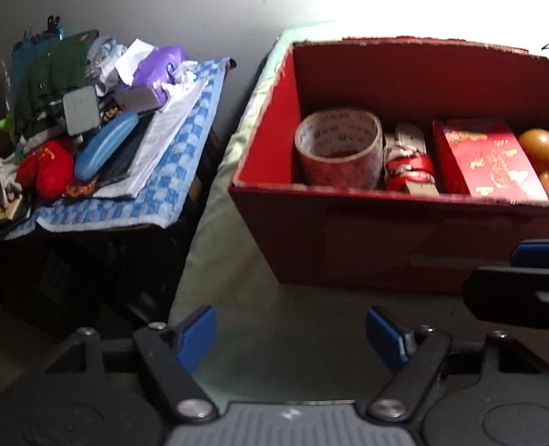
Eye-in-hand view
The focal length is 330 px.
Query: Is the surface at 432,41 nearer the camera than the surface at 10,249, or is it the reverse?
Result: the surface at 432,41
Query: How much distance lies between the surface at 10,249 and the surface at 432,41, point to point?
Result: 124.8 centimetres
Query: distance from camera to the surface at 279,142?
Result: 26.8 centimetres
Query: Give the depth of the surface at 350,374 relative to the camera.
Result: 23.1 centimetres
Query: The surface at 279,142 and the surface at 238,394: distance?
Result: 21.1 centimetres
Query: Work out how far the surface at 148,271 is from the camera's viewpoint.
Result: 92.9 centimetres
Query: Does the surface at 521,53 sit beyond the 40 centimetres mark from the camera? (yes/no)
Result: no
Query: Please give distance of the surface at 350,374 from the surface at 148,271.
Result: 82.3 centimetres
